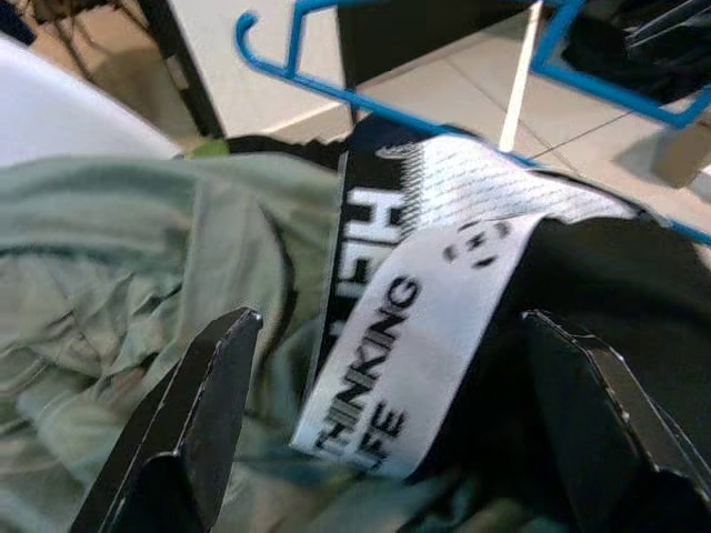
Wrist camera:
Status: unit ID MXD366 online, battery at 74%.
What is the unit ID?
The unit ID is MXD366.
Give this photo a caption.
A gripper hovers over a pile of green and black clothes beside a blue hanger on a tiled floor.
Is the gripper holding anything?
The gripper's jaws are open around the fabric, and nothing appears to be clamped between them.
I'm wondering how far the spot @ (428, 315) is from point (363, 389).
About 1.0 in, straight-line.
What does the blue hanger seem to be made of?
Plastic
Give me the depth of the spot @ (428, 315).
Depth: 4.7 in.
